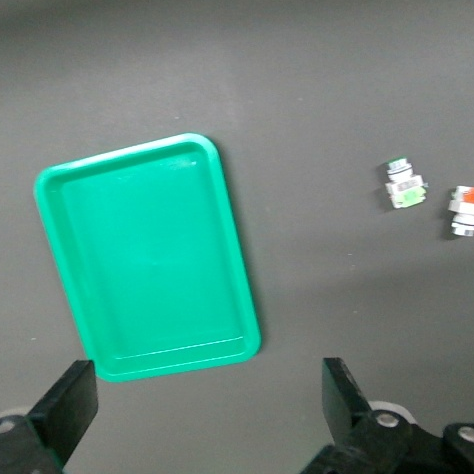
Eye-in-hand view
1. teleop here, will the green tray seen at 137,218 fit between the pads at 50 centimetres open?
yes
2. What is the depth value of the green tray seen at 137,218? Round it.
56 centimetres
